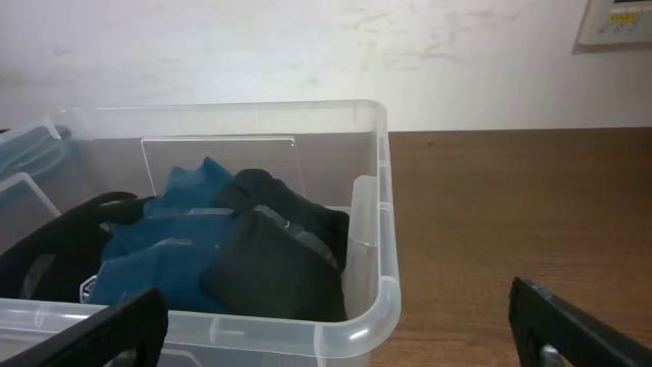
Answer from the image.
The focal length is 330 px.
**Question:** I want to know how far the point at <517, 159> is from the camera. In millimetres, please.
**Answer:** It's roughly 504mm from the lens.

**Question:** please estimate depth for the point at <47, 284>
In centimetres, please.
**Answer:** Roughly 26.0cm from the viewpoint.

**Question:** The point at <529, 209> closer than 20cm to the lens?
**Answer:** nope

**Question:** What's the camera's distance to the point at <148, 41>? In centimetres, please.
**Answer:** 57.9cm, roughly.

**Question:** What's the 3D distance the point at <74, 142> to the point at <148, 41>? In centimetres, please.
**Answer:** 27.0cm or so.

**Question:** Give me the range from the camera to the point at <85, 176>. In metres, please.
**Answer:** I'd say 0.414m.

